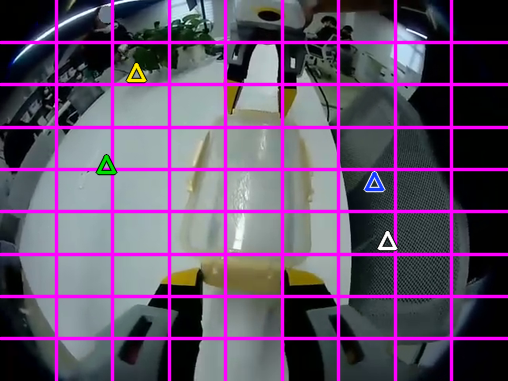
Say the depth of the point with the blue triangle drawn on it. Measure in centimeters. 23.0
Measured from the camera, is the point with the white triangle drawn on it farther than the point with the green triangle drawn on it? nope
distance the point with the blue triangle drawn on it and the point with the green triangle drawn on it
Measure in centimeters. 57.2
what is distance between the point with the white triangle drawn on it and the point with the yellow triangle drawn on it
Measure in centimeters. 146.5
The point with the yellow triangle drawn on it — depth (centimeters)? 74.3
